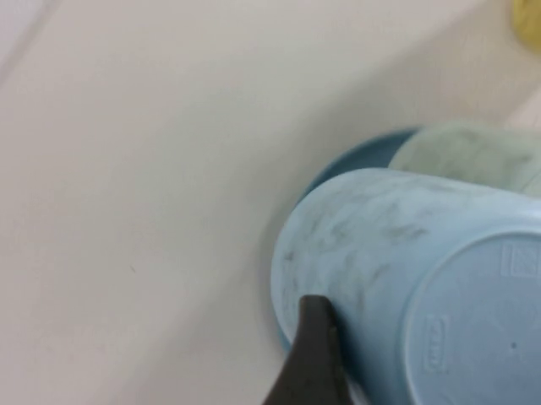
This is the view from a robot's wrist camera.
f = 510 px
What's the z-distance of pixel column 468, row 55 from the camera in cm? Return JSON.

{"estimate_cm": 33.2}

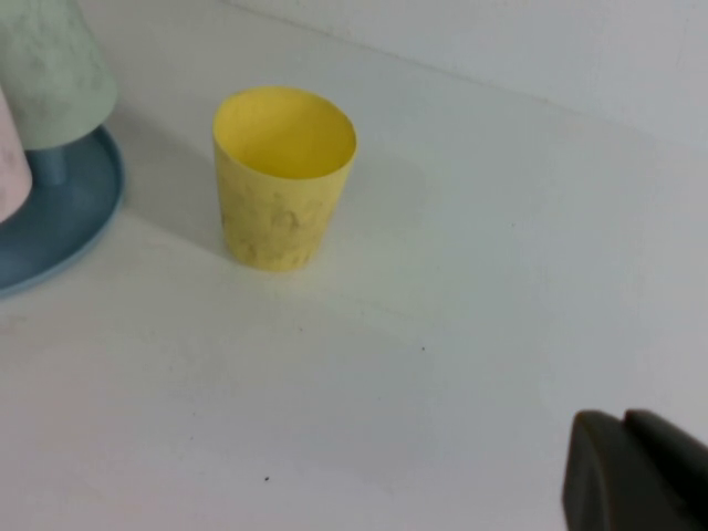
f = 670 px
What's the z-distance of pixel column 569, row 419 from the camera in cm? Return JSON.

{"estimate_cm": 37.2}

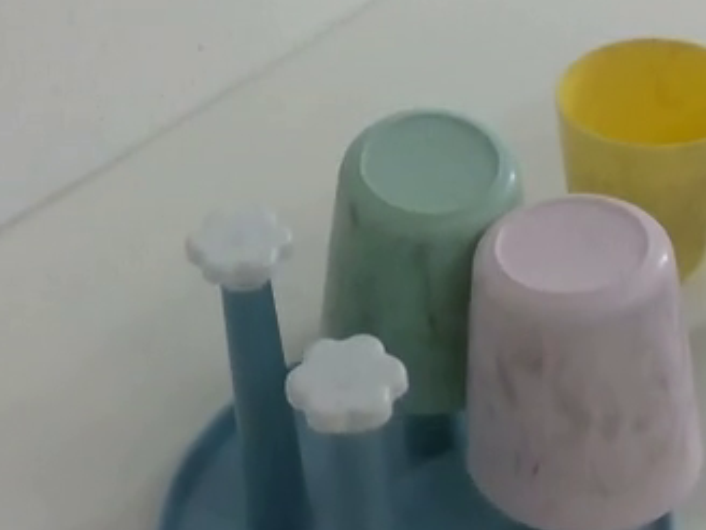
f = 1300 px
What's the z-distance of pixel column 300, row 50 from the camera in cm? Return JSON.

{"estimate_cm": 72.1}

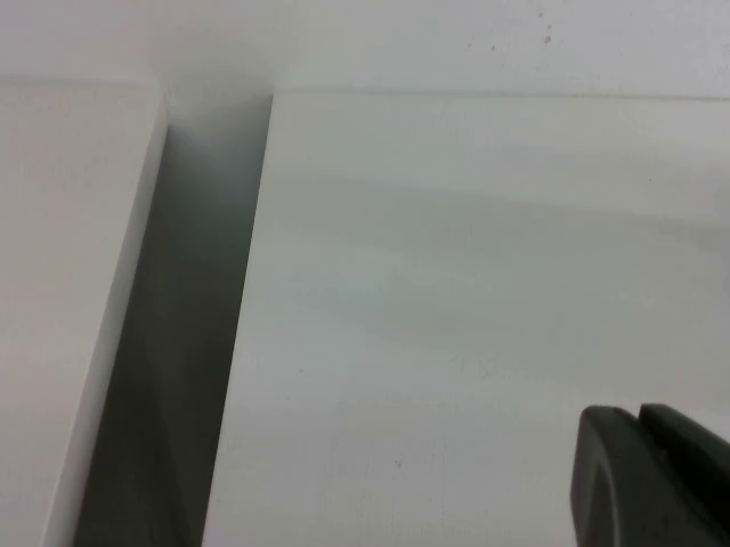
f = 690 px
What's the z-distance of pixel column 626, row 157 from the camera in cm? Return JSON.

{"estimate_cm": 49.4}

